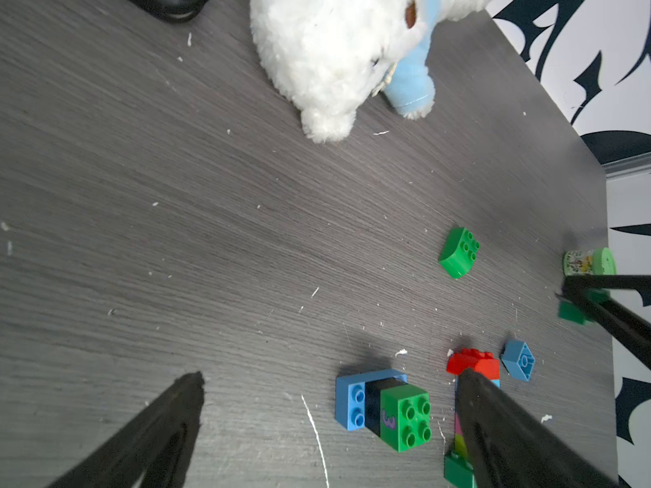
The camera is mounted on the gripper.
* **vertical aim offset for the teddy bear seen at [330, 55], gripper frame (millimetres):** up 106
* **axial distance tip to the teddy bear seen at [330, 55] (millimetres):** 144
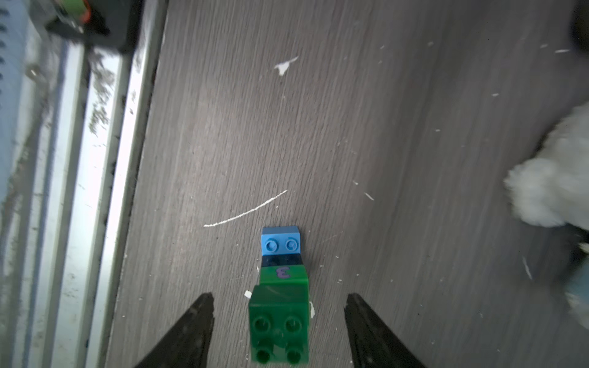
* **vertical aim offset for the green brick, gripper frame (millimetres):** down 23
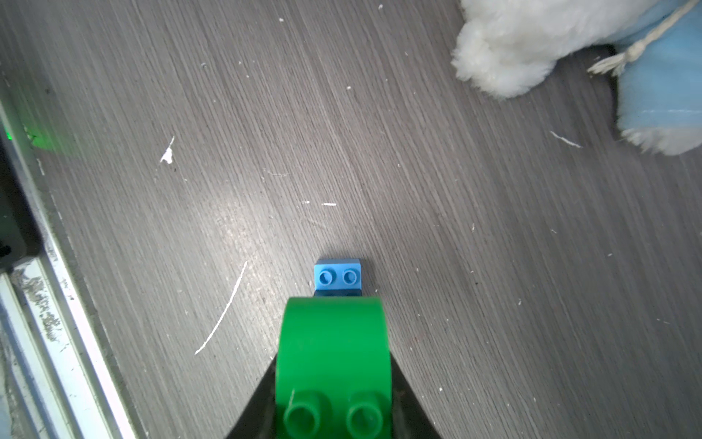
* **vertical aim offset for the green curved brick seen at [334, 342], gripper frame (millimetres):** up 27
